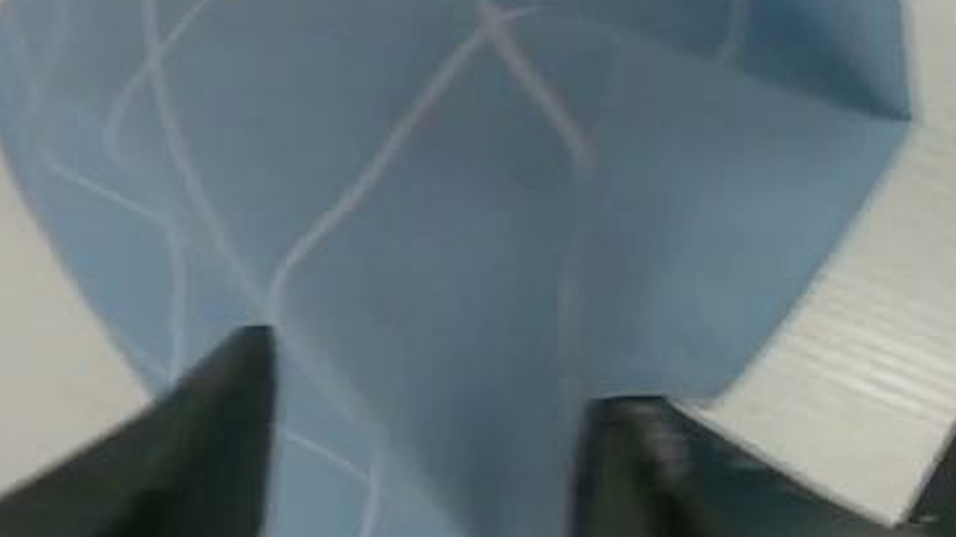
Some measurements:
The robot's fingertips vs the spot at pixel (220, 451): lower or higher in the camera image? higher
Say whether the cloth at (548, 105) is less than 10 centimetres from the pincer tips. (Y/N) N
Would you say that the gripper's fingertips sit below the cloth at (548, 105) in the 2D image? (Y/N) Y
